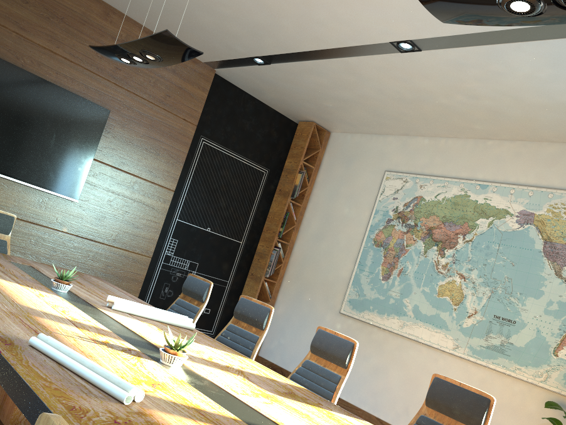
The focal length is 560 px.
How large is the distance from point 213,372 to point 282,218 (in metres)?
5.50

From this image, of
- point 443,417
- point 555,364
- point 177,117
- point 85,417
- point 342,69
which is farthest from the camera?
point 177,117

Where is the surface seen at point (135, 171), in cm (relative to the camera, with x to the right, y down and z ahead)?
(-186, -51, 701)

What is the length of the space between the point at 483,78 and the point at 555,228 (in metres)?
1.86

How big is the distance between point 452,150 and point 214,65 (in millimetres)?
3278

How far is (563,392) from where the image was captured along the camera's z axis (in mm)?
5403

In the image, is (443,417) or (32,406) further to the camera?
(443,417)

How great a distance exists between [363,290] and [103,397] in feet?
19.0

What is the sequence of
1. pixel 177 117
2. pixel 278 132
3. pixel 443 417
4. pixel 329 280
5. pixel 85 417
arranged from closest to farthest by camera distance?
pixel 85 417
pixel 443 417
pixel 177 117
pixel 329 280
pixel 278 132

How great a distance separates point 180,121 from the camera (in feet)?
24.1

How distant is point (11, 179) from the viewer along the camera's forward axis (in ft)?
19.6

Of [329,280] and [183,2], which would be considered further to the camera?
[329,280]

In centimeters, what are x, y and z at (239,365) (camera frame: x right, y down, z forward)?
(-26, 90, 324)

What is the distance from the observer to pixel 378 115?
23.9 ft

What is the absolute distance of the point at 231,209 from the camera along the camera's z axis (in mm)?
8238

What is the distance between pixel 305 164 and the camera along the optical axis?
27.8ft

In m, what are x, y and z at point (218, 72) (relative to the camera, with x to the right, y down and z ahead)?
(-0.88, -1.91, 7.65)

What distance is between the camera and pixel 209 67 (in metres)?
7.53

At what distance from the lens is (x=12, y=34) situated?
586 cm

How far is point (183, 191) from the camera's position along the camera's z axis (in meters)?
7.64

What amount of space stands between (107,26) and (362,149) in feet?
12.5

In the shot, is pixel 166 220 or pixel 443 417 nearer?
pixel 443 417

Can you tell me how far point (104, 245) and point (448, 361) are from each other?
434 cm
